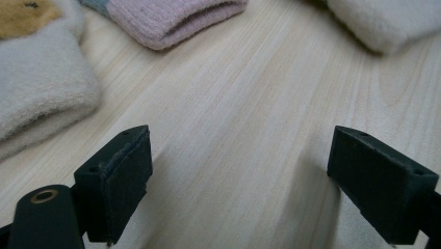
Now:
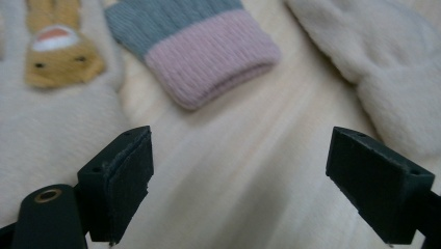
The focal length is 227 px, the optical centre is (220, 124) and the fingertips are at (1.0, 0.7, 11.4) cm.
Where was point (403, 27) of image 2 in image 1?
out of view
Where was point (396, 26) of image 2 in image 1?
out of view
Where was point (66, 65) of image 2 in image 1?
[15, 10]
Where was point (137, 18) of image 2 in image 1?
out of view
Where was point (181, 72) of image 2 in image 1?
[144, 8]
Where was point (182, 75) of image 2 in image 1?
[145, 11]
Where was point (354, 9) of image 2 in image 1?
out of view
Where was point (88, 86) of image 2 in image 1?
[45, 35]
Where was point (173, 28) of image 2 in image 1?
out of view
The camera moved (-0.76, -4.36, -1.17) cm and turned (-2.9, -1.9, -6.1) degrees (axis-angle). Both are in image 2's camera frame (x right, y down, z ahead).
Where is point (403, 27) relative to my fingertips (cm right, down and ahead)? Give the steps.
Same point in image 1: out of view, so can't triangulate
Depth ≈ 16.8 cm
Right of the camera ≈ 13.7 cm
Down from the camera ≈ -7.3 cm
From the fingertips = (right, down, depth) - fingertips = (13.7, -7.3, 16.8) - (1.0, 0.7, 11.4) = (12.7, -8.0, 5.4) cm
Would the fingertips close on that exact spot? no
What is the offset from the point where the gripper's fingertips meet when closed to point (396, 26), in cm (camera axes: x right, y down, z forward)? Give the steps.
Same point in image 1: out of view, so can't triangulate
Depth ≈ 16.7 cm
Right of the camera ≈ 13.1 cm
Down from the camera ≈ -7.3 cm
From the fingertips = (right, down, depth) - fingertips = (13.1, -7.3, 16.7) - (1.0, 0.7, 11.4) = (12.1, -8.0, 5.3) cm
Would the fingertips close on that exact spot? no
